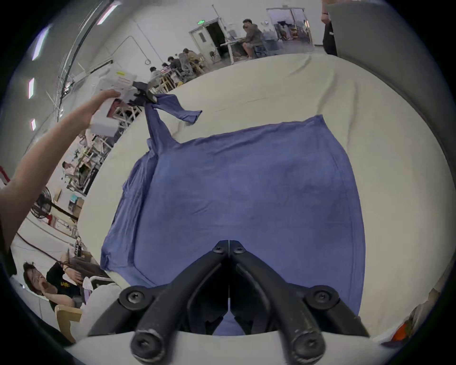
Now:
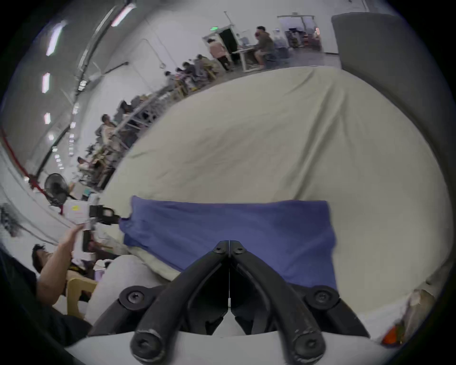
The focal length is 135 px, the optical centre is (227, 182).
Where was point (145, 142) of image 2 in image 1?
[127, 140]
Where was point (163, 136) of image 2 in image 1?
[143, 132]
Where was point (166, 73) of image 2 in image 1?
[151, 69]
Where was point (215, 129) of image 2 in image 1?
[201, 118]
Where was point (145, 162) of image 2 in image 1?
[123, 164]
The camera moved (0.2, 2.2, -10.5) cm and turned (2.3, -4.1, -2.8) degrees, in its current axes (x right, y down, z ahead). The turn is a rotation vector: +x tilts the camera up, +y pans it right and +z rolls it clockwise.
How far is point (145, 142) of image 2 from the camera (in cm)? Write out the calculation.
Same point in image 1: (127, 140)
Lens distortion: too large to triangulate
Depth by eye ≈ 91.9 cm
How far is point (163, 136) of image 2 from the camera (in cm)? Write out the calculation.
Same point in image 1: (143, 132)
Lens distortion: too large to triangulate
Depth by eye ≈ 77.9 cm
